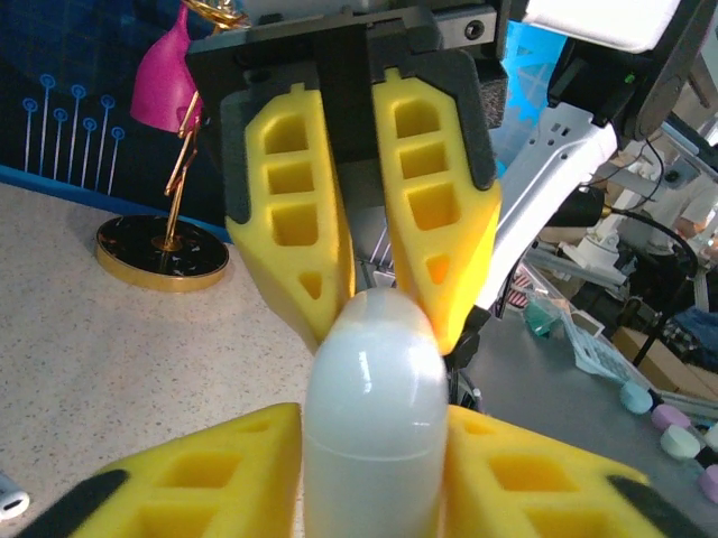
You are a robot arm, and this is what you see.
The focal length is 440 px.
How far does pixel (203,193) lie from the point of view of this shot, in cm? 66.0 cm
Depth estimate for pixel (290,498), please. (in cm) 7.7 cm
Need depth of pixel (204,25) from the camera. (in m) 0.564 m
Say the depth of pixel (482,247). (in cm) 9.8 cm
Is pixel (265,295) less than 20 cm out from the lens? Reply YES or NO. YES
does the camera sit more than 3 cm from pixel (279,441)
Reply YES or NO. YES
